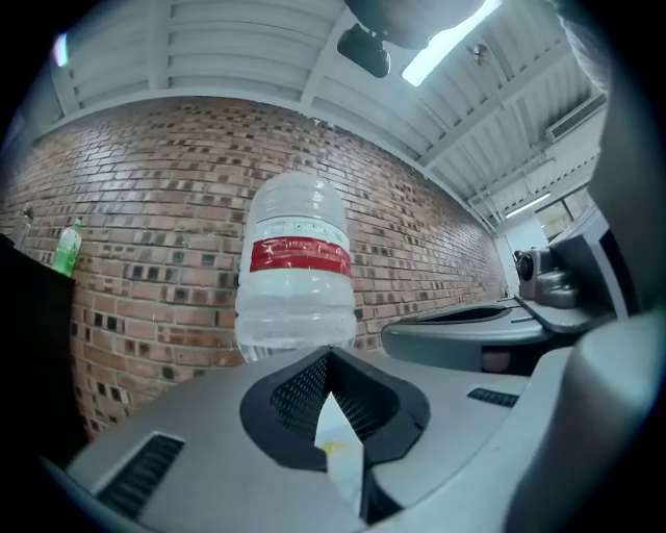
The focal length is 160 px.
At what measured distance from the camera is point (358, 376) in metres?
0.073

